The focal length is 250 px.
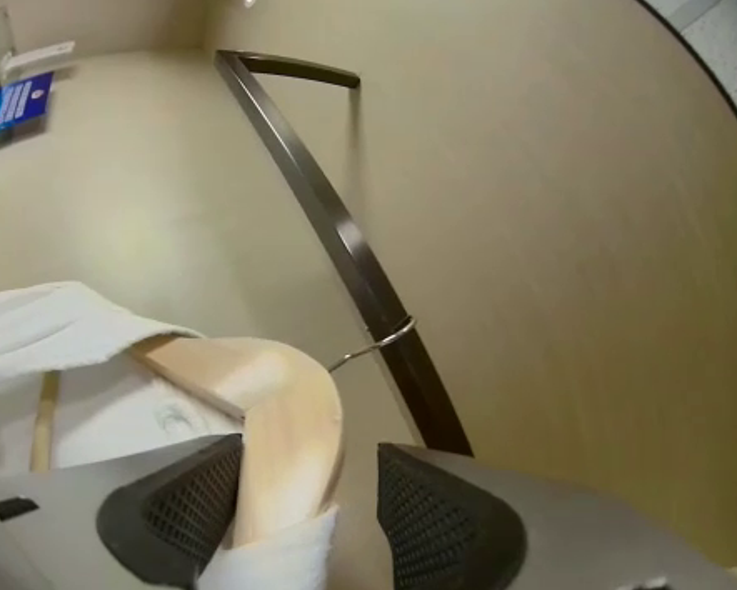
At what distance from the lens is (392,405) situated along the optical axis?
17.44 inches

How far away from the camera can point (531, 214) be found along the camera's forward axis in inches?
9.45

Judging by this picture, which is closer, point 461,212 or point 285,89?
point 461,212

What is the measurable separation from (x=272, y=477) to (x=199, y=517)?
29mm

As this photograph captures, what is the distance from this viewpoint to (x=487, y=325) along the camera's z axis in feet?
1.00

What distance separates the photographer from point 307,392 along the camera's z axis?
9.6 cm

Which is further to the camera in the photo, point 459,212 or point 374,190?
point 374,190

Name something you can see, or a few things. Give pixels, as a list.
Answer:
- hanger (282, 415)

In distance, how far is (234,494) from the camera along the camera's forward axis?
0.07 meters

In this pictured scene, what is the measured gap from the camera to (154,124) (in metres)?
0.37

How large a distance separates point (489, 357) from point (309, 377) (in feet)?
0.93

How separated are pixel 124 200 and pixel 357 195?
407 millimetres

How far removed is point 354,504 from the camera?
1.099 ft

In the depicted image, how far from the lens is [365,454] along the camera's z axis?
380 mm

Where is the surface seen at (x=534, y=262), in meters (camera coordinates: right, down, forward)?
(0.174, -0.035, 0.251)

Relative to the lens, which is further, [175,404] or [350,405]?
[350,405]

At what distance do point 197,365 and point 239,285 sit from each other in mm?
305

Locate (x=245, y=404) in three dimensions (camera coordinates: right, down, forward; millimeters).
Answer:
(-49, 46, 90)
